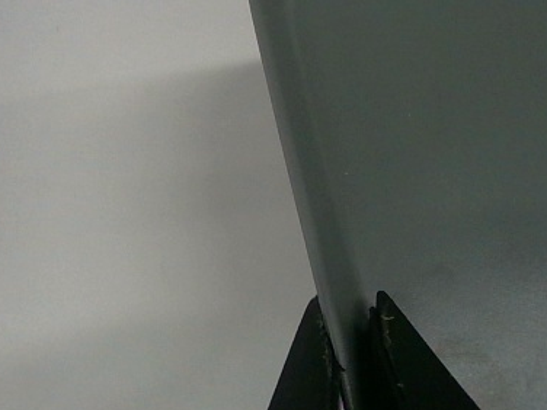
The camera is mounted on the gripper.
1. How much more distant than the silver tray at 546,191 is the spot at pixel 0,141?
96 mm
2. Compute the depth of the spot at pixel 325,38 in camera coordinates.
133 mm
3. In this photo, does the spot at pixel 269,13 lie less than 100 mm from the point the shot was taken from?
nope
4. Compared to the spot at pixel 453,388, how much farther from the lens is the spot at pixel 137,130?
129 mm
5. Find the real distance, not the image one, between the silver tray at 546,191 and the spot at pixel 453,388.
52 mm
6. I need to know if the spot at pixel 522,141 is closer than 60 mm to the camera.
nope
